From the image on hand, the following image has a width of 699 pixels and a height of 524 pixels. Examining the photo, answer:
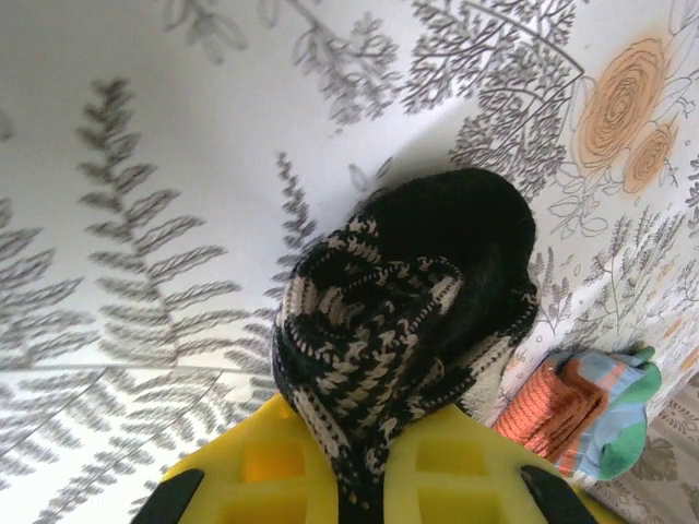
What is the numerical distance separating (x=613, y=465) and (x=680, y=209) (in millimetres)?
297

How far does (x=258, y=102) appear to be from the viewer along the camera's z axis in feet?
0.232

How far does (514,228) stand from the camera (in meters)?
0.094

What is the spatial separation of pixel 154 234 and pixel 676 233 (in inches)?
9.99

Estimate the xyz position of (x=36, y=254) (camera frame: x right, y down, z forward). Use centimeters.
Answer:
(-4.8, -0.1, 6.4)

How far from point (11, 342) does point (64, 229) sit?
0.022 meters

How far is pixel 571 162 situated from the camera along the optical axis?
132 mm

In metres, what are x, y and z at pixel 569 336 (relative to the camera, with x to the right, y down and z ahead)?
(0.110, 0.038, 0.215)

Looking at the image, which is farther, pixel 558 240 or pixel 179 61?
pixel 558 240

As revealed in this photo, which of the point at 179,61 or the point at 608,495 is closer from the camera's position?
the point at 179,61

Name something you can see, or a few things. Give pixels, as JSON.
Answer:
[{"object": "bunched black-and-cream sock", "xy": [415, 306]}]

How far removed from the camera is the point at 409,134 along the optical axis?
9.1 cm

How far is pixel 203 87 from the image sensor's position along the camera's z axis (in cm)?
6.5

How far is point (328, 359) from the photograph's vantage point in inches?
2.66

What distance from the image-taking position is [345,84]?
0.254ft

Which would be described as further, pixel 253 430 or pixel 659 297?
pixel 659 297

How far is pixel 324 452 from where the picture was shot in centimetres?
6.8

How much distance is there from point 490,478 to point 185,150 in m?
0.068
